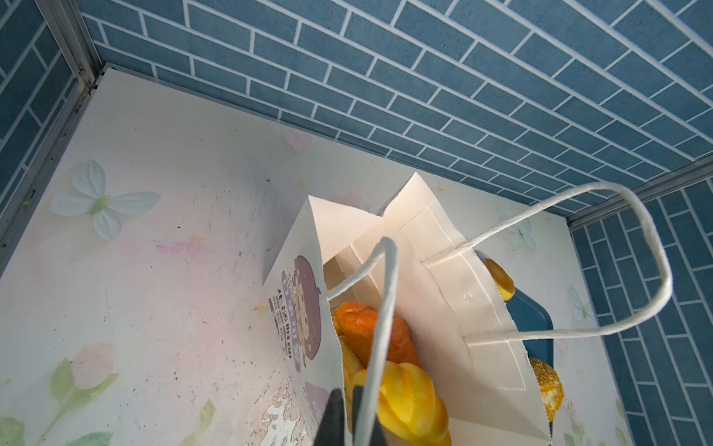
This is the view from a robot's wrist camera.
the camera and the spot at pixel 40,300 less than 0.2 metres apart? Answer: No
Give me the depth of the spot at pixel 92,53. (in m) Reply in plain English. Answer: Maybe 0.443 metres.
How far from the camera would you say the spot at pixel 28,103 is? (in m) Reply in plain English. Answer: That's 0.373 metres.
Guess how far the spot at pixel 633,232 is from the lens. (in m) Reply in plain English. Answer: Approximately 0.759 metres.
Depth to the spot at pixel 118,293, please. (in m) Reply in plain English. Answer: 0.340 metres, roughly.
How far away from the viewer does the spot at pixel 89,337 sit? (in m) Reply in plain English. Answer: I'd say 0.311 metres.
